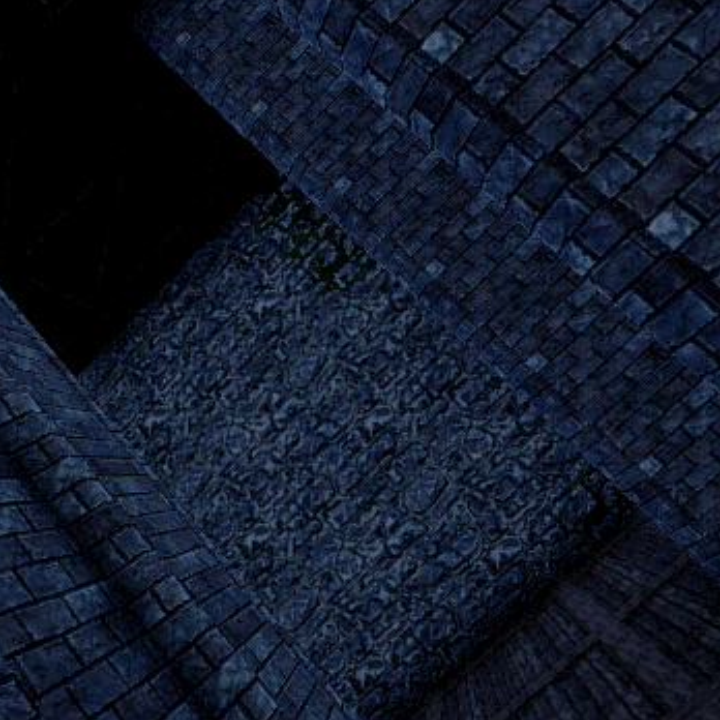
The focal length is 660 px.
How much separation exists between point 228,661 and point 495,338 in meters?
4.99

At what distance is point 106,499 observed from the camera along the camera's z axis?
12.3 feet

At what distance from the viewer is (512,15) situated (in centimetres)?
370

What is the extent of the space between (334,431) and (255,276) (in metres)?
3.82

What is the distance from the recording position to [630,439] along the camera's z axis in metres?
7.23

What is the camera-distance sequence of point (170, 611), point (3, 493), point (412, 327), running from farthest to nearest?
point (412, 327), point (170, 611), point (3, 493)

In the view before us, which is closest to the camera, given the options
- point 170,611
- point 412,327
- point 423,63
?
point 170,611

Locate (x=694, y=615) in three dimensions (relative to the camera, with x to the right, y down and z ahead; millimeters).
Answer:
(3510, 2777, 7634)

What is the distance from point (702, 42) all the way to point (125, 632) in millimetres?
4064

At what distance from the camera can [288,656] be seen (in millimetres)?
4724

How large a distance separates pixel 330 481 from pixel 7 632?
1123cm

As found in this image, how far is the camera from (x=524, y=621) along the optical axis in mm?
11824

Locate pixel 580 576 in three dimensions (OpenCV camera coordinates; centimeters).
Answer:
(364, 372, 1181)

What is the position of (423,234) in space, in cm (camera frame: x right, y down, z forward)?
(65, -140, 780)

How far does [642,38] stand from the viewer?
3604 mm

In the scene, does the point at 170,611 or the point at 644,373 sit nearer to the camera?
the point at 170,611

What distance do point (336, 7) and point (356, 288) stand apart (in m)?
10.3

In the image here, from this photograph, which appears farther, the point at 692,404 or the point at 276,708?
the point at 692,404

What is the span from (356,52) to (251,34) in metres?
5.28

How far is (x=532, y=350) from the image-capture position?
7.47 metres

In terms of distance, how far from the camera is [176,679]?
10.6 feet

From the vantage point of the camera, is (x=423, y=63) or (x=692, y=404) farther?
(x=692, y=404)

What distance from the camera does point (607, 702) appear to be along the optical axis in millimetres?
7302
